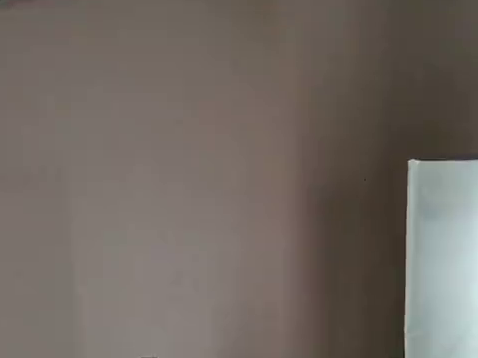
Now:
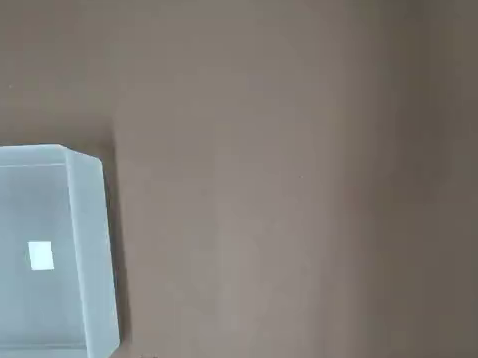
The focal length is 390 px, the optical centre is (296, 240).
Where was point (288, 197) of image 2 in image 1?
[151, 230]
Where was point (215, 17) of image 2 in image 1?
[64, 40]
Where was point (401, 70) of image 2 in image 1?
[263, 100]
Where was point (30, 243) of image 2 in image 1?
out of view
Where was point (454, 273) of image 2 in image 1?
[327, 303]
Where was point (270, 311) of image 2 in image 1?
[137, 350]
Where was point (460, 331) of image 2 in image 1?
out of view
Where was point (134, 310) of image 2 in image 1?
out of view
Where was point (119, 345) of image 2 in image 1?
out of view
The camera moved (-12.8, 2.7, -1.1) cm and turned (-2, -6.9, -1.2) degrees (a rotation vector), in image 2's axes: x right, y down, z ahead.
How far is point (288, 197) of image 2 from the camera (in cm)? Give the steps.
Match in image 1: (151, 230)
Lens distortion: small
With the camera's turn undone = (151, 230) rotated by (2, 6.9, 1.2) degrees = (203, 215)
Disparity in x = 203 − 288 = -85 px
Pixels from centre = 203 − 296 = -93 px
Depth = (focal length × move right − pixels from centre × move ahead) / disparity = (390 × (-12.8) − (-93) × (-1.1)) / (-85) = (-4992 − 102.3) / (-85) = -5094.3 / (-85) = 59.9 cm
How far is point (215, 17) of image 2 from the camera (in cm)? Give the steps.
Match in image 1: (64, 40)
Lens distortion: small
With the camera's turn undone = (64, 40) rotated by (2, 6.9, 1.2) degrees = (124, 31)
Disparity in x = 124 − 215 = -91 px
Pixels from centre = 124 − 296 = -172 px
Depth = (focal length × move right − pixels from centre × move ahead) / disparity = (390 × (-12.8) − (-172) × (-1.1)) / (-91) = (-4992 − 189.2) / (-91) = -5181.2 / (-91) = 56.9 cm
